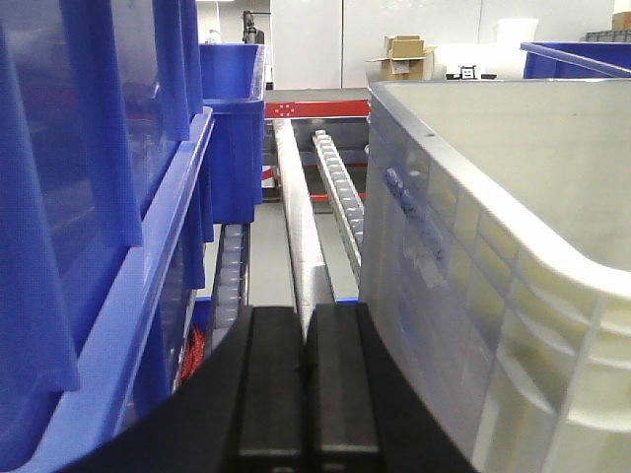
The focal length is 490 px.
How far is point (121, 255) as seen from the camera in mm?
254

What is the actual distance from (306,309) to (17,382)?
301 millimetres

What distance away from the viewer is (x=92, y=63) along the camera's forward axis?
8.67 inches

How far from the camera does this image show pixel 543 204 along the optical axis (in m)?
0.447

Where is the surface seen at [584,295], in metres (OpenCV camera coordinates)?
(0.076, 0.021, 0.134)

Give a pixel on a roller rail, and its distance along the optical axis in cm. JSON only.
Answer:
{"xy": [340, 192], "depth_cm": 79.3}

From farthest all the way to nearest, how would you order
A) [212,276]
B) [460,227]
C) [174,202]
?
[212,276] > [174,202] > [460,227]

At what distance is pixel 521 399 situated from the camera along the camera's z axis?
0.169m

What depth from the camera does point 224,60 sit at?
97.2 centimetres

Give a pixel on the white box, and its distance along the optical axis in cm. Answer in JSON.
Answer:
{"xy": [493, 286], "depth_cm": 17.8}

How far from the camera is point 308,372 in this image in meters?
0.092

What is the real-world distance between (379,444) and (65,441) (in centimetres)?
13.1

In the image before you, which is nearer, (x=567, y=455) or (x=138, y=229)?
(x=567, y=455)

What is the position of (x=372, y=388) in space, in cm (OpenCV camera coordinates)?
(1.2, 2.9, 8.4)

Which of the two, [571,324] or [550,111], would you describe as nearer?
[571,324]

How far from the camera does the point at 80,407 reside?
170 millimetres

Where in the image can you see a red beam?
(315, 107)

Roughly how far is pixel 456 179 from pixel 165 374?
0.210m

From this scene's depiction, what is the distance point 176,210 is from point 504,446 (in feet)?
0.730

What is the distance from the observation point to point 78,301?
0.658 feet
